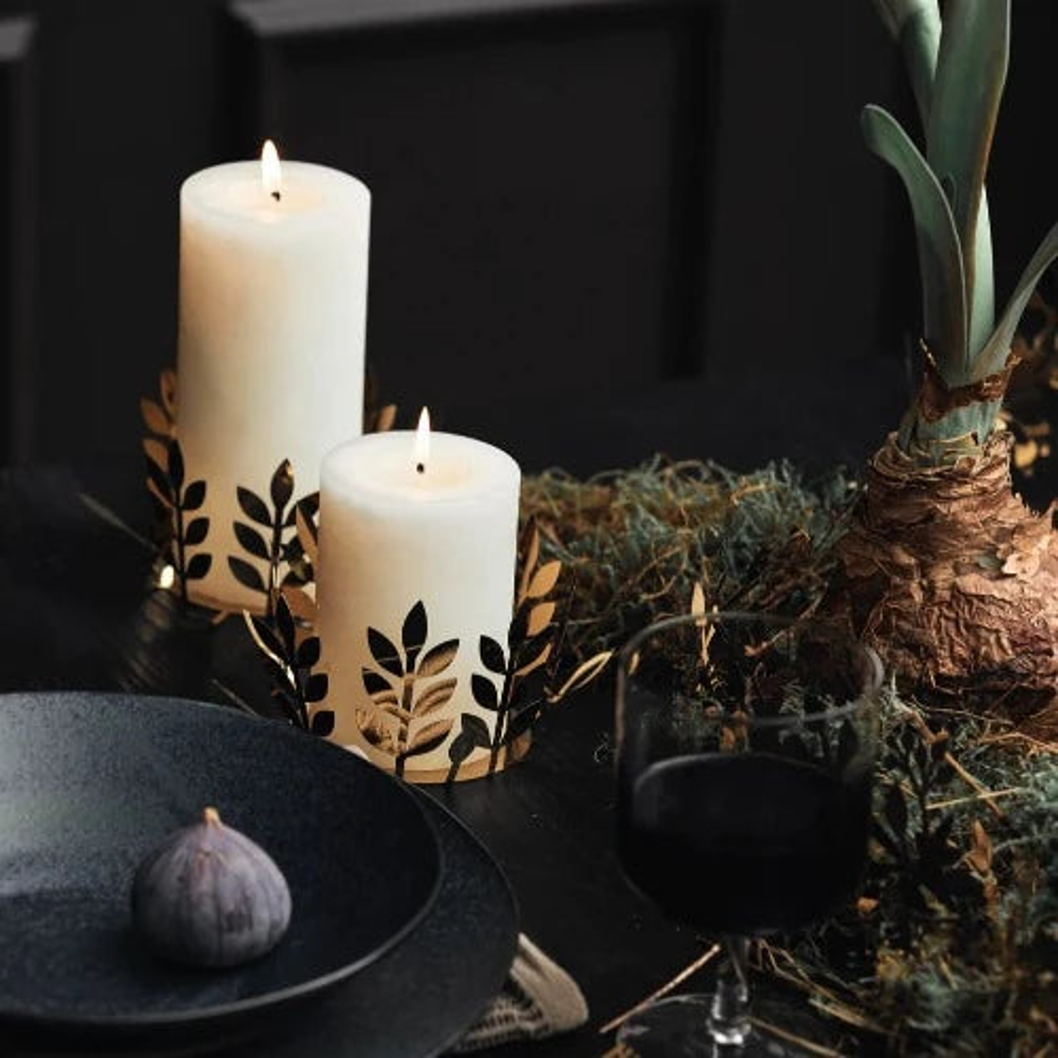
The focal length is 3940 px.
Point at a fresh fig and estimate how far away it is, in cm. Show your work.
Pixel: (210, 896)
Opposite edges: (134, 881), (288, 915)
Size in the image = √((288 - 134)² + (915 - 881)²) = 158 px
Actual size ≈ 4.6 cm
Depth = focal length · actual size / size in the image = 3940 · 4.6 / 158 = 114.7 cm
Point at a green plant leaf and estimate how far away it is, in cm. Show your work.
Pixel: (929, 242)
Opposite edges: (879, 106), (963, 379)
Size in the image = √((963 - 879)² + (379 - 106)²) = 286 px
Actual size ≈ 9.5 cm
Depth = focal length · actual size / size in the image = 3940 · 9.5 / 286 = 130.9 cm
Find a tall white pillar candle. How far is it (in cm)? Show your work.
Pixel: (265, 335)
Opposite edges: (235, 606), (286, 161)
Size in the image = √((286 - 235)² + (606 - 161)²) = 448 px
Actual size ≈ 16.2 cm
Depth = focal length · actual size / size in the image = 3940 · 16.2 / 448 = 142.5 cm
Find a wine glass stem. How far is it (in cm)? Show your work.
Pixel: (731, 997)
Opposite edges: (726, 1052), (737, 938)
Size in the image = √((737 - 726)² + (1052 - 938)²) = 115 px
Actual size ≈ 3.4 cm
Depth = focal length · actual size / size in the image = 3940 · 3.4 / 115 = 116.5 cm
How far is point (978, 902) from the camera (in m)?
1.213
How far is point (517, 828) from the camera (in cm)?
131.0
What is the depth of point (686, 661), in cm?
121.9
